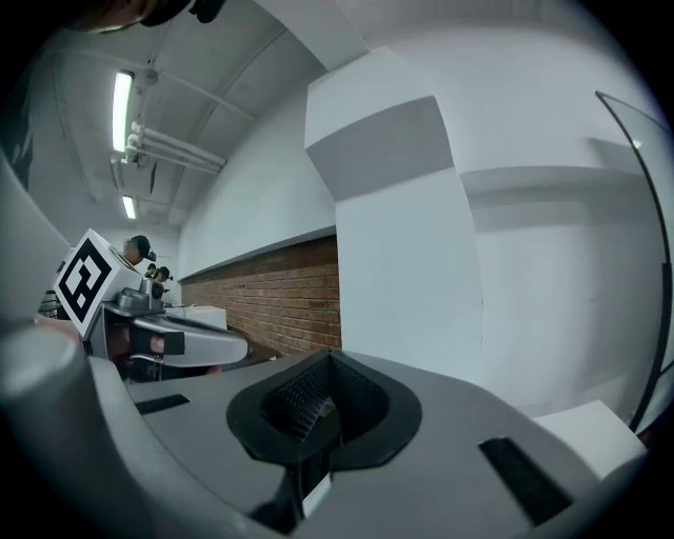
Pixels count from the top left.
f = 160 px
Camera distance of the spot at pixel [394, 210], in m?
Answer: 0.443 meters
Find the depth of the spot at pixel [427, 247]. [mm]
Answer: 390 millimeters
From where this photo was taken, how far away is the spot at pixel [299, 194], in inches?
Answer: 29.6 inches
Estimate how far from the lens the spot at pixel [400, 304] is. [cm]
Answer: 42.0 centimeters
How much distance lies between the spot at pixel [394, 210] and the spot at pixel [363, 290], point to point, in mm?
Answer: 260 millimeters
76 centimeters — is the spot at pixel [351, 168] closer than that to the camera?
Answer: Yes
